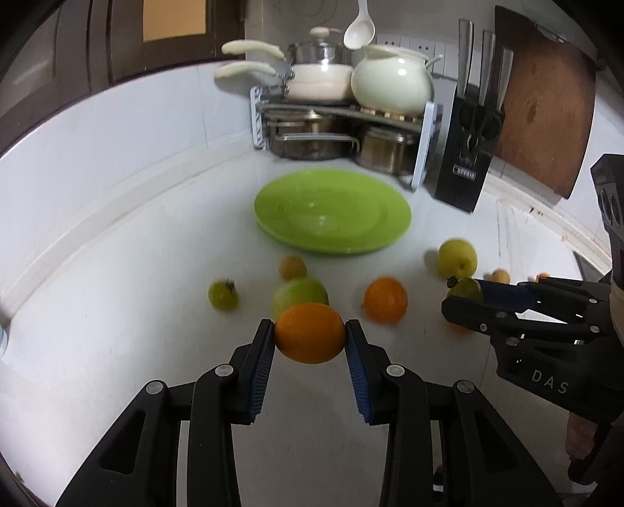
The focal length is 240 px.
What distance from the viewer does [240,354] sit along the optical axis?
8.8cm

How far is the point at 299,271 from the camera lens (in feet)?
0.78

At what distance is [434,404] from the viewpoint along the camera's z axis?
6.0 cm

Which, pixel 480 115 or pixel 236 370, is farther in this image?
pixel 480 115

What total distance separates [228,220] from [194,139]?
10.29 inches

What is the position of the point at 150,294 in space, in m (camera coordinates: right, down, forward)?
(-0.181, 0.034, 0.228)

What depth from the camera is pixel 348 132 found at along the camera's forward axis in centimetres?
45.9

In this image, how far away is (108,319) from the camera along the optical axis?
198mm

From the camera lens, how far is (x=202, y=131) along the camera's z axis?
42.9cm

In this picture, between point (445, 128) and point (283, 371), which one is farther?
point (445, 128)

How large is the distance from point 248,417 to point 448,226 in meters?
0.37

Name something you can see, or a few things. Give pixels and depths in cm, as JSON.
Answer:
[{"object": "green plate", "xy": [332, 217], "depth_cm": 32.3}, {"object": "dark green tomato", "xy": [463, 288], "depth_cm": 14.3}, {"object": "yellow apple", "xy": [457, 258], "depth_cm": 22.0}, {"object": "small brown fruit", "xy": [293, 267], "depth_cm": 23.4}, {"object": "green apple", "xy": [300, 293], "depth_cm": 17.8}, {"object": "bigger orange", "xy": [385, 299], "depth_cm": 19.0}]

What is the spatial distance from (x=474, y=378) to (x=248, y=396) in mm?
203

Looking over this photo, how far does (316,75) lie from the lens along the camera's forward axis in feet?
1.21

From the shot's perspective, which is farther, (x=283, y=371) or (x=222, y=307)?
(x=222, y=307)

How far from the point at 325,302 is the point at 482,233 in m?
0.32

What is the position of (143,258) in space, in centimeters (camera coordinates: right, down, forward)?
(-22.5, -0.7, 27.0)

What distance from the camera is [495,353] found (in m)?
0.17
